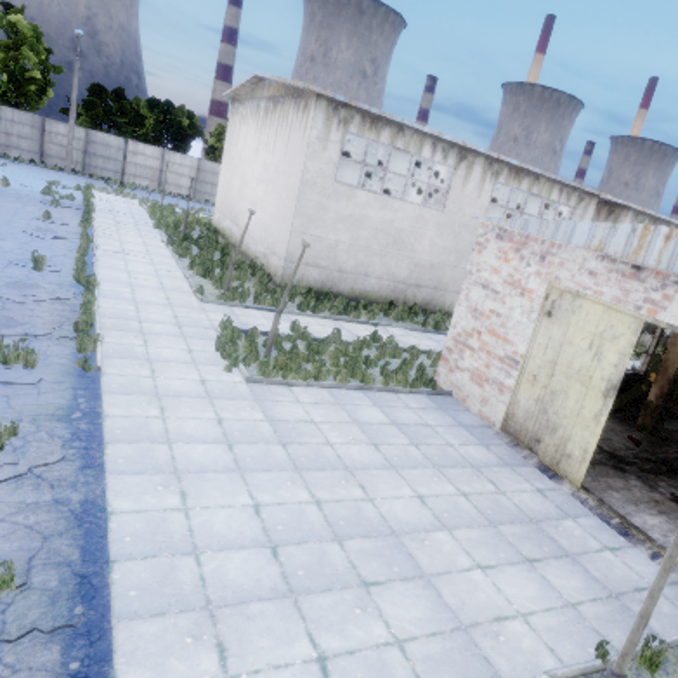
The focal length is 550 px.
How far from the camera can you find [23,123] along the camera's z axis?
48168mm

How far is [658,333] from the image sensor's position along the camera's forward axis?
64.5 ft

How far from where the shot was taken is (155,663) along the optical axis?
5711mm

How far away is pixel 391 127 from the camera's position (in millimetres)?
23883

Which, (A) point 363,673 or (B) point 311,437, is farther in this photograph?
(B) point 311,437

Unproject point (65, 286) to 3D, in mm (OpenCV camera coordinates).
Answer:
(-7900, -1471, 17794)

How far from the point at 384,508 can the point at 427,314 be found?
15.6 m

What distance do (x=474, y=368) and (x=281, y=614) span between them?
992 cm

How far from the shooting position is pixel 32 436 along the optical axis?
9424 mm

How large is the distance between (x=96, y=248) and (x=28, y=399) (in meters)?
14.5

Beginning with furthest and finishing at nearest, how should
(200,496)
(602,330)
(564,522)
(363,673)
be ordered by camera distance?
(602,330), (564,522), (200,496), (363,673)

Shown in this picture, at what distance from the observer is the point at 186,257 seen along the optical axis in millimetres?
26585

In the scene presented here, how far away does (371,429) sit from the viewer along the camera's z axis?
40.7 feet

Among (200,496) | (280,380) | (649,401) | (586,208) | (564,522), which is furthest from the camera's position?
(586,208)

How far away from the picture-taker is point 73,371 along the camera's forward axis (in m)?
12.1

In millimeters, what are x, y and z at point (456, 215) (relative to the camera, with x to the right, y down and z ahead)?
(5765, -5856, 26355)

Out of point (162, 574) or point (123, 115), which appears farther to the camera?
point (123, 115)

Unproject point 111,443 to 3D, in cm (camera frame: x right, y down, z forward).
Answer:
(-365, 174, 968)

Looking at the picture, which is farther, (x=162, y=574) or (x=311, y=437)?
(x=311, y=437)

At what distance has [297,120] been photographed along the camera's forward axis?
2443 cm

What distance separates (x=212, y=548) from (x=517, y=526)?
5310 mm

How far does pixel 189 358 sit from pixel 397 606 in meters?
8.95

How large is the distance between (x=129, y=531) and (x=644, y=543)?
29.0 ft
